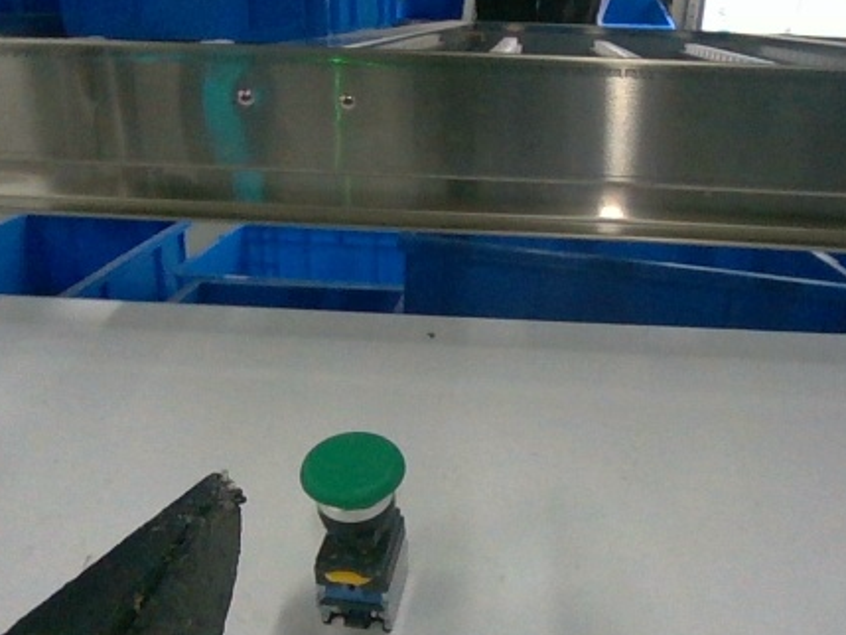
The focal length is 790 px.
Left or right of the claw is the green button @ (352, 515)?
Left!

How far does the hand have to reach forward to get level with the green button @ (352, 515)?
13.0 centimeters in the pointing direction.

